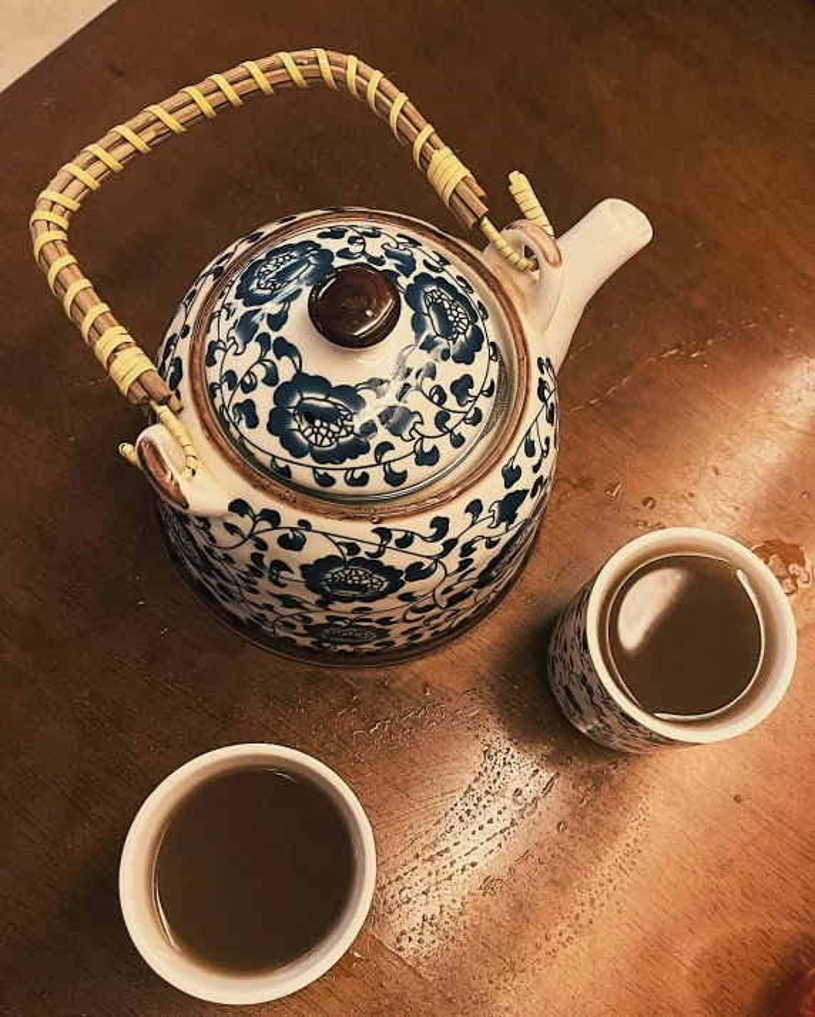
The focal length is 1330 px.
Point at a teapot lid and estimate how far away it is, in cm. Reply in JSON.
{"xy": [349, 355], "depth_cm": 35.4}
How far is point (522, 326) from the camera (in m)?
0.39
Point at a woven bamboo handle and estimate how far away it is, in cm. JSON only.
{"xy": [207, 108], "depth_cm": 39.0}
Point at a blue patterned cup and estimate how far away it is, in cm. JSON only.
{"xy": [614, 701], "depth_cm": 40.1}
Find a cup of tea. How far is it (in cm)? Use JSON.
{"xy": [248, 875], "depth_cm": 42.0}
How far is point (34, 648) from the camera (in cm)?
45.2
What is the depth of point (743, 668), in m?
0.42
